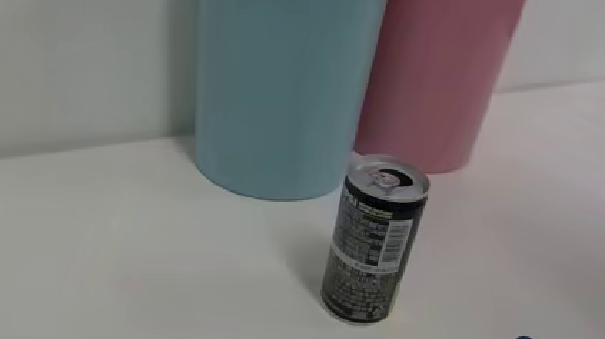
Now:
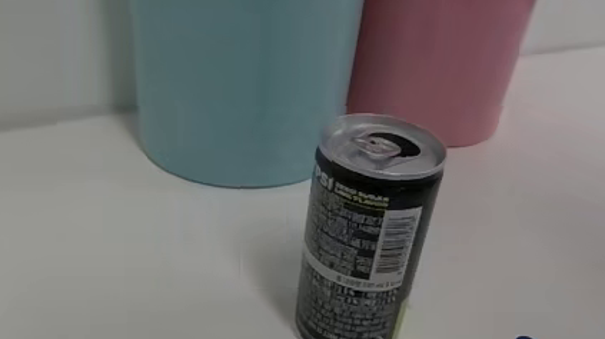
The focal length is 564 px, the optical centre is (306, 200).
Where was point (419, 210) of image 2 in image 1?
[411, 222]
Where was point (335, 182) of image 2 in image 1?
[358, 201]
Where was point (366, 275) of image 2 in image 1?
[375, 263]
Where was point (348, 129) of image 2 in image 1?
[366, 165]
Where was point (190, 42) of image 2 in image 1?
[247, 92]
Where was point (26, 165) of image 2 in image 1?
[111, 176]
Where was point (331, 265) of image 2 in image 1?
[351, 255]
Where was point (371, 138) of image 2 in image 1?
[381, 172]
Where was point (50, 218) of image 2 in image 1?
[137, 217]
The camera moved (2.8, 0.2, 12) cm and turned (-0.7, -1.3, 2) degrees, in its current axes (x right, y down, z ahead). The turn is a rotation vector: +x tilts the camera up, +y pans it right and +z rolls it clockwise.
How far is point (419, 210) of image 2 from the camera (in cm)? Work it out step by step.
In image 1: (411, 222)
Lens distortion: small
Corrected for the turn = (411, 222) rotated by (0.7, 1.3, -2) degrees = (425, 211)
Parallax in x = 425 − 419 = 6 px, too small to triangulate
Estimated depth ≈ 21.8 cm
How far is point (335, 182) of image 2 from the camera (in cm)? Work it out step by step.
In image 1: (358, 201)
Lens distortion: small
Corrected for the turn = (358, 201) rotated by (0.7, 1.3, -2) degrees = (371, 192)
Parallax in x = 371 − 335 = 36 px
Pixels from centre = 371 − 306 = 65 px
Depth = (focal length × move right − pixels from centre × move ahead) ÷ parallax = (564 × 2.8 − 65 × 12) ÷ 36 = (1579.2 − 780) ÷ 36 = 799.2 ÷ 36 = 22.2 cm
